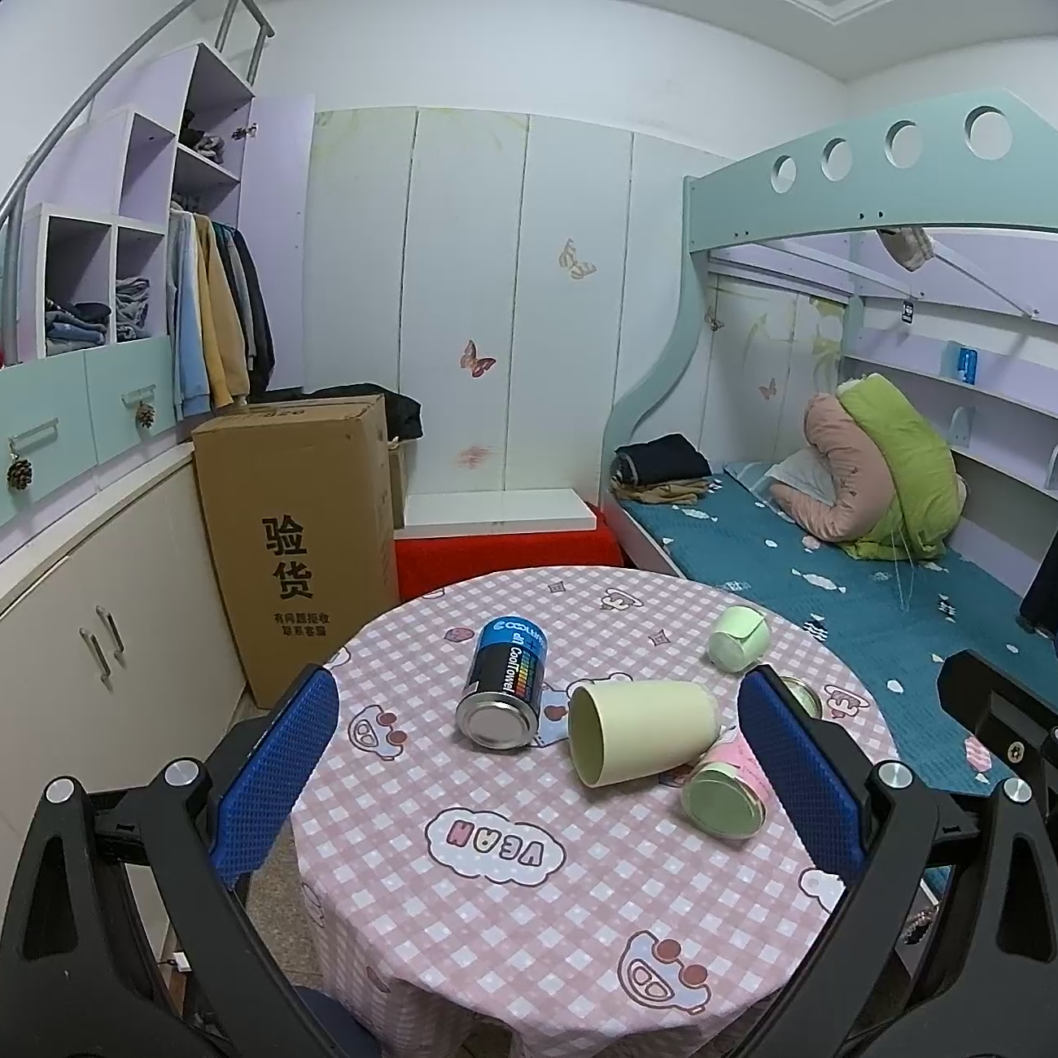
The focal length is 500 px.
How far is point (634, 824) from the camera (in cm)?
32.2
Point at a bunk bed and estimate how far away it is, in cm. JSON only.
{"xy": [861, 587], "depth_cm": 122.0}
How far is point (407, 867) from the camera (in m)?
0.277
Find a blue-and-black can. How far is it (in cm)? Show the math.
Position in the image: (503, 682)
Opposite edges: (466, 679), (542, 687)
Size in pixels = √((542 - 466)² + (687 - 679)²) = 76 px
Real size ≈ 6.2 cm
Distance = focal length × real size / size in pixels = 500 × 6.2 / 76 = 40.8 cm
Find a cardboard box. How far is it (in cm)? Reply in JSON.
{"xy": [299, 538], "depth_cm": 111.3}
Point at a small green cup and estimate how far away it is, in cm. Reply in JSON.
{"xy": [736, 637], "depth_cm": 46.2}
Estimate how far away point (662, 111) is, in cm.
142.2
